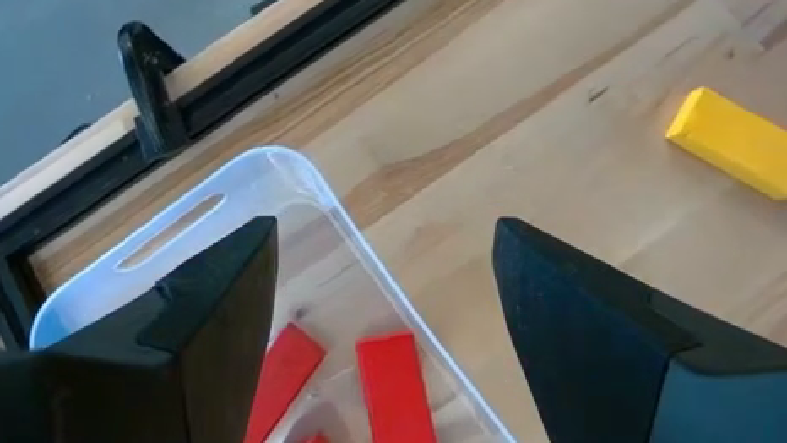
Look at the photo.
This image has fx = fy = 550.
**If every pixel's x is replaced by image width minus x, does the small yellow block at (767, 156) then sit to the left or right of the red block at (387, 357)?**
left

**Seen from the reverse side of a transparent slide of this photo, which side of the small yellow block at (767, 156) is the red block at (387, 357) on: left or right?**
right

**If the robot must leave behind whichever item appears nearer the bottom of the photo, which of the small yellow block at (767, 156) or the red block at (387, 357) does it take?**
the small yellow block

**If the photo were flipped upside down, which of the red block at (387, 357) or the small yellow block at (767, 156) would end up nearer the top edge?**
the red block

